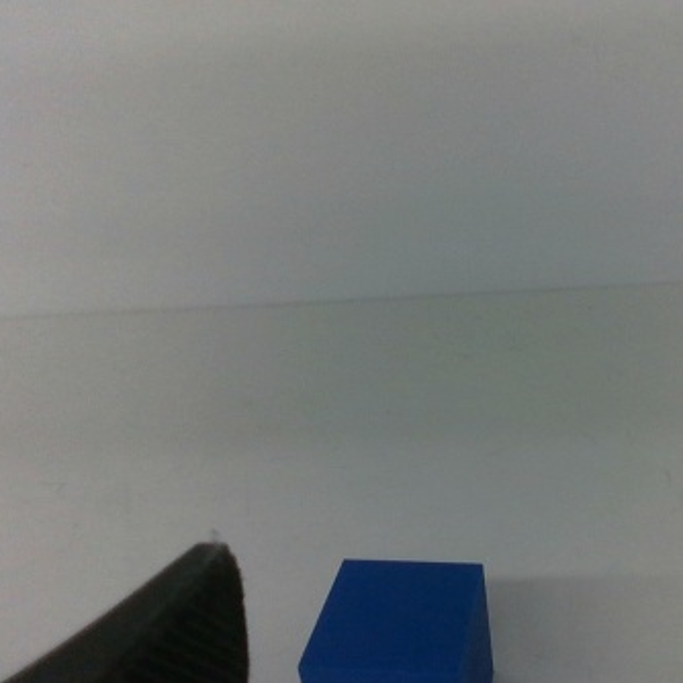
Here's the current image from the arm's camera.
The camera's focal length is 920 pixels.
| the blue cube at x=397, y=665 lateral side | Left |
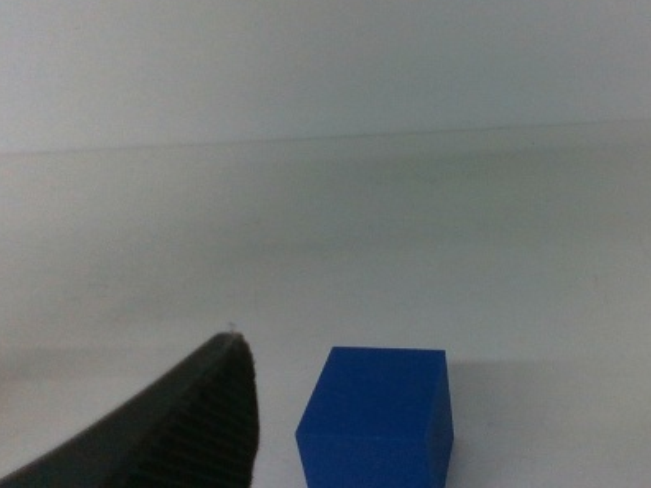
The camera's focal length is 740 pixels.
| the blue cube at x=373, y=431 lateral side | Left |
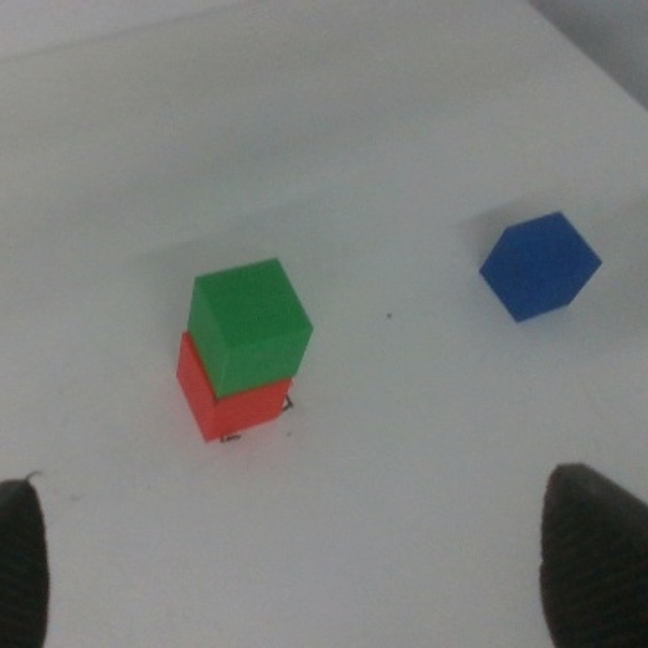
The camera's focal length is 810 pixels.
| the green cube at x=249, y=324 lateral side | Left |
